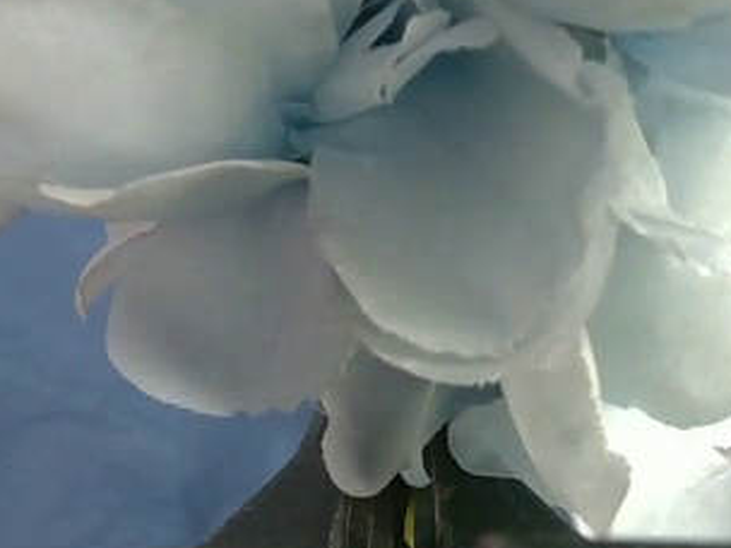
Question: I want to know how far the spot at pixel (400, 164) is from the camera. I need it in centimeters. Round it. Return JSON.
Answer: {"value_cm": 8}

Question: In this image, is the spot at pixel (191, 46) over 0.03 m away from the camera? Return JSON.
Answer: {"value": true}

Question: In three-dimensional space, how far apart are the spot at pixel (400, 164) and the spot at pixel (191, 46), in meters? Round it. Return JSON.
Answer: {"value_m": 0.02}

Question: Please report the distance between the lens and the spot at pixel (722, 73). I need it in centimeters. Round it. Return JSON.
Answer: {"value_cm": 8}

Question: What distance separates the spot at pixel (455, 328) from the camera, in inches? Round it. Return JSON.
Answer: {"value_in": 3}

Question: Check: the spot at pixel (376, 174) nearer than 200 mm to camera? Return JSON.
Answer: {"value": true}

